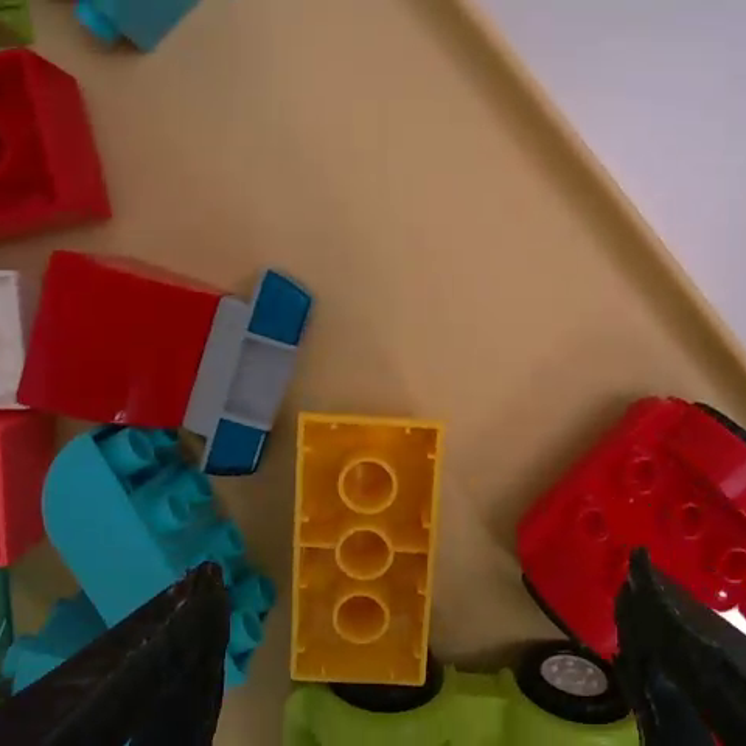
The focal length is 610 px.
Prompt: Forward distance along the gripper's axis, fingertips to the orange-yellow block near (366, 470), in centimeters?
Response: 4.3 cm or so.

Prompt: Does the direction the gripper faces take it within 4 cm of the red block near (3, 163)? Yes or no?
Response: no

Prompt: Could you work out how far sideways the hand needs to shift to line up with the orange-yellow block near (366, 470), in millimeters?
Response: It comes to 12 mm left.

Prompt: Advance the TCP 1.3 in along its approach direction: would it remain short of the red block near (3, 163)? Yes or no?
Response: yes

